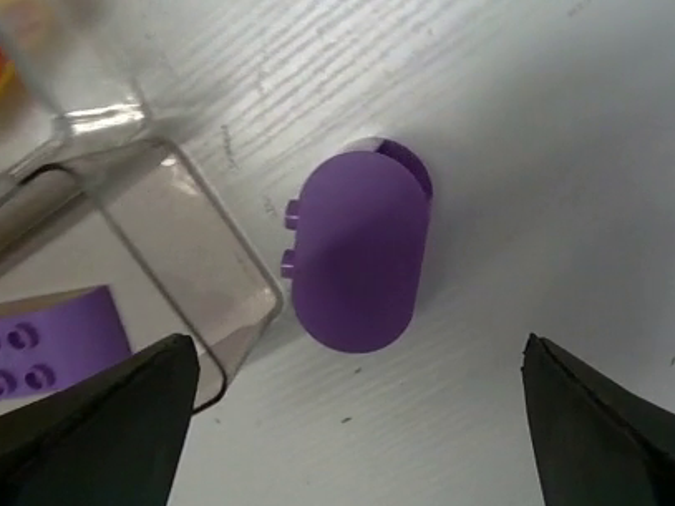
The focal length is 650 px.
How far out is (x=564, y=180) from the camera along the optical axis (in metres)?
0.208

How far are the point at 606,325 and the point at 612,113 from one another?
2.85 inches

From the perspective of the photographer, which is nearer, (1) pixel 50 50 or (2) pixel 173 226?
(1) pixel 50 50

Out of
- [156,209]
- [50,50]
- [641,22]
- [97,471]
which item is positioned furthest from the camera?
[156,209]

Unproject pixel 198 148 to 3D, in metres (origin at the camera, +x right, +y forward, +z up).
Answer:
(-0.047, 0.227, 0.035)

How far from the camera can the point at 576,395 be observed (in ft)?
0.365

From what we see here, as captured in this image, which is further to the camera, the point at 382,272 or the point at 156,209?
the point at 156,209

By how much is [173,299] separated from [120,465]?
0.138m

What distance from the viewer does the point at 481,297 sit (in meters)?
0.224

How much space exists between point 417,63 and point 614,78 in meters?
0.061

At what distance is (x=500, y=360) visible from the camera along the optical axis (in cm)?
23.0

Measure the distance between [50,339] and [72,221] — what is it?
0.043m

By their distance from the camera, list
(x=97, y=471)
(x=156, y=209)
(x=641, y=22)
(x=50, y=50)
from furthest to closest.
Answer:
(x=156, y=209)
(x=50, y=50)
(x=641, y=22)
(x=97, y=471)

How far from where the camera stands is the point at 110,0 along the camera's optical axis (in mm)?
218

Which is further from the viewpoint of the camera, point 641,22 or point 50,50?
point 50,50

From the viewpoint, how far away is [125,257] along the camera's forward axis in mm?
244

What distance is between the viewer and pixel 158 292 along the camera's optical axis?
24.6 cm

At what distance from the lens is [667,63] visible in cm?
19.2

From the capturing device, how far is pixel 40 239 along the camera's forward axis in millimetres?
247

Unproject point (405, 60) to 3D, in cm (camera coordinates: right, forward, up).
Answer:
(2.2, 20.7, 6.1)

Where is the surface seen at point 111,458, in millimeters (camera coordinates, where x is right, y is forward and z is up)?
(-37, 108, -34)

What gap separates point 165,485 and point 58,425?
4.6 centimetres

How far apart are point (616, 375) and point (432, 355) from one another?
0.217 ft
